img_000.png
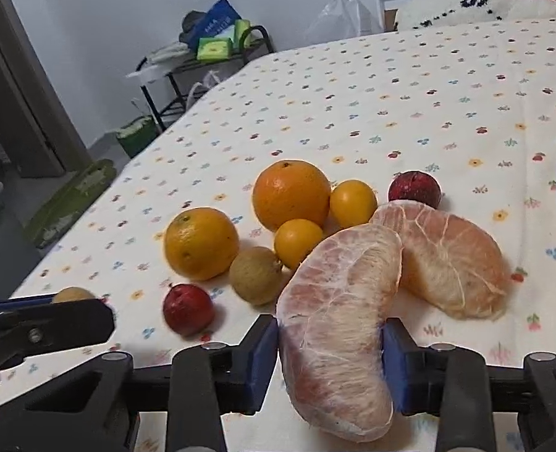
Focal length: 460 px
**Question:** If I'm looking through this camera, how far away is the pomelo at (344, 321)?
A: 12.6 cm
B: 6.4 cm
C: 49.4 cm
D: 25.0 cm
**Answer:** A

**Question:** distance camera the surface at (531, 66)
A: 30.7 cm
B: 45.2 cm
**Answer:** A

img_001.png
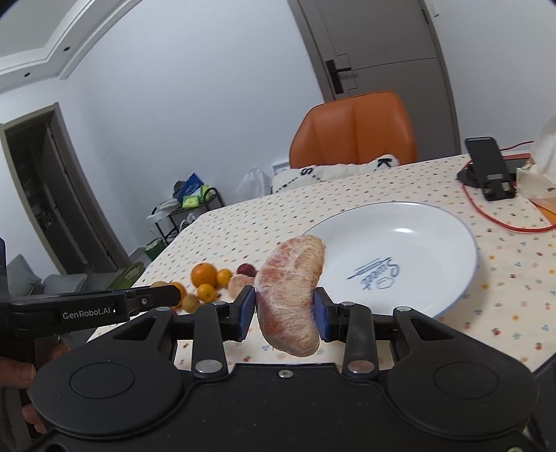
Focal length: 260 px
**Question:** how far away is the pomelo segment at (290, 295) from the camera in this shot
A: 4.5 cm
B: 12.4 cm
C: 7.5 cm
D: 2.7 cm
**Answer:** B

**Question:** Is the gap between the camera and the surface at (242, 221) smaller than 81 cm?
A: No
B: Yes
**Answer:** B

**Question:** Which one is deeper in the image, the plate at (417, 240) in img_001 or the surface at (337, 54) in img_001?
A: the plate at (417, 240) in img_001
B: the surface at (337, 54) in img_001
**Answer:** B

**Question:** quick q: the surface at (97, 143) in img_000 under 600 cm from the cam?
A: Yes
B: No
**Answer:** A

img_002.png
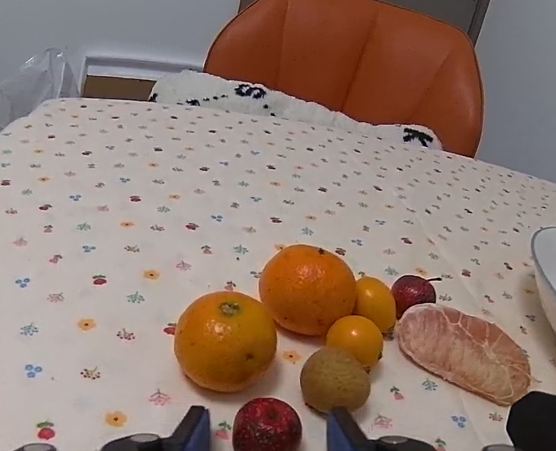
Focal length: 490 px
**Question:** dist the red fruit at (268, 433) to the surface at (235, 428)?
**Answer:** 1.2 cm.

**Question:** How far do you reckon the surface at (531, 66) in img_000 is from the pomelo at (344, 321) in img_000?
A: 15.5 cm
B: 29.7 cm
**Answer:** B

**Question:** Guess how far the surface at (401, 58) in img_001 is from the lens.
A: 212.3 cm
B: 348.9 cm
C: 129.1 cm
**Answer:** C

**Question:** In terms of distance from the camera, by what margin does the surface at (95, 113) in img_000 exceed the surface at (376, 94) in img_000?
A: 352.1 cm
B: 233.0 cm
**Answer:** B

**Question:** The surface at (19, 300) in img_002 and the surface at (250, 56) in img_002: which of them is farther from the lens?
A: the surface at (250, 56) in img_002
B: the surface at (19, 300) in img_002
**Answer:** A

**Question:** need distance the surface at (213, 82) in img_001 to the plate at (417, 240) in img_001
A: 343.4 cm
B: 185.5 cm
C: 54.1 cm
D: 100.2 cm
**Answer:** B

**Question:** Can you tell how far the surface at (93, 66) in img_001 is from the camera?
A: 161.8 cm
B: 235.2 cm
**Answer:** A

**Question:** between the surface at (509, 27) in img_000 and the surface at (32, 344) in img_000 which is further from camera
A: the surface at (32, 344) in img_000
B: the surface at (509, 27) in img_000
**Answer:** B

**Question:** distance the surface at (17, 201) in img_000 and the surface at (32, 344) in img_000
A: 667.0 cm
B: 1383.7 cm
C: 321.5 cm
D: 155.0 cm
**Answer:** C

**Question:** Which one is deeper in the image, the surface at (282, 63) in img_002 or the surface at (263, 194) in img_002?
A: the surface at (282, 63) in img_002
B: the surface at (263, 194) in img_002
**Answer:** A

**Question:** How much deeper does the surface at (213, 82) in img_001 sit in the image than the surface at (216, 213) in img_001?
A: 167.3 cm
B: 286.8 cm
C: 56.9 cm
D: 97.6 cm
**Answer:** D

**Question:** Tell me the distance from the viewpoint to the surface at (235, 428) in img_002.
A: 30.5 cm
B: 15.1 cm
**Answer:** B

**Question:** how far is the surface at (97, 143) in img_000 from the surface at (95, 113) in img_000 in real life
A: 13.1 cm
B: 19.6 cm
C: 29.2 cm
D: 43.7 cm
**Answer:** B

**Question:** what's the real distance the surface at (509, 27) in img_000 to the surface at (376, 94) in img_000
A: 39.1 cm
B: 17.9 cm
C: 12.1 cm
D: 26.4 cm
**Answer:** B

